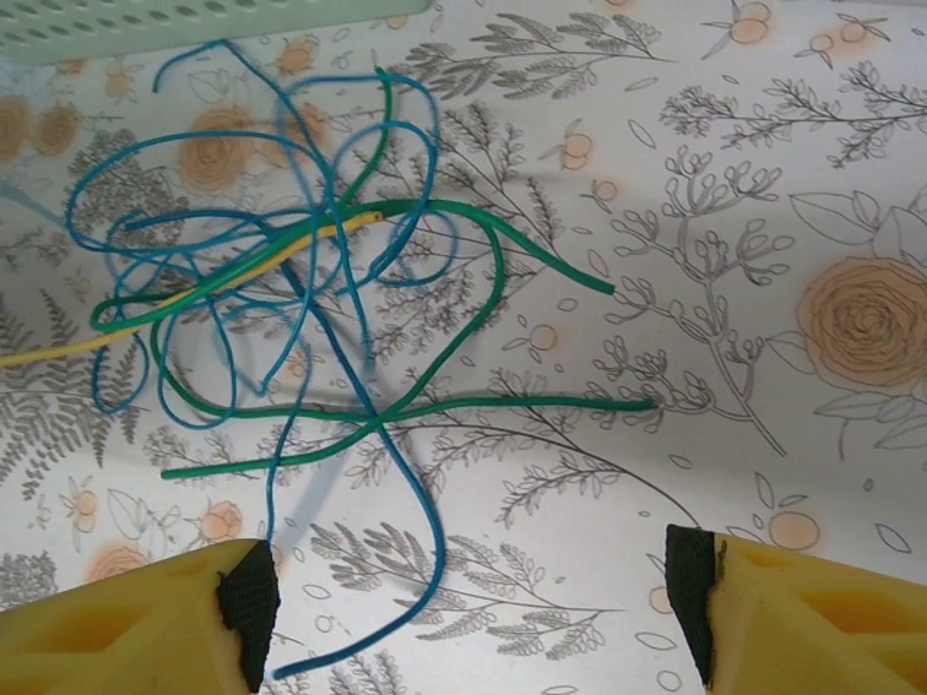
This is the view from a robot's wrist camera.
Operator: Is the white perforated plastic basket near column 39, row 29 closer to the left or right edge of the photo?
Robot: left
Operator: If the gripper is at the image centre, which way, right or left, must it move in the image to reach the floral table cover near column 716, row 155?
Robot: right
